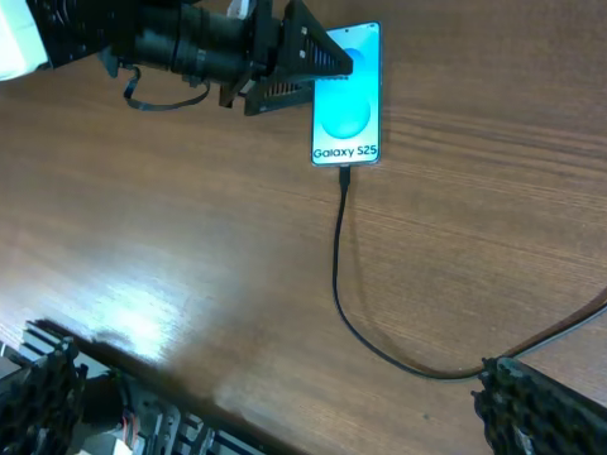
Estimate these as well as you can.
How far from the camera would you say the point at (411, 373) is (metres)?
0.375 metres.

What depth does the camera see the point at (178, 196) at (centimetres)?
50.0 centimetres.

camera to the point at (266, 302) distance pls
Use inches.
17.2 inches.

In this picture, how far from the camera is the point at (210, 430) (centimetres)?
42.1 centimetres.

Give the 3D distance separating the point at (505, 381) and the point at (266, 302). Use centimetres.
36.4 centimetres.

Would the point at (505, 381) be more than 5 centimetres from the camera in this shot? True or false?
True.

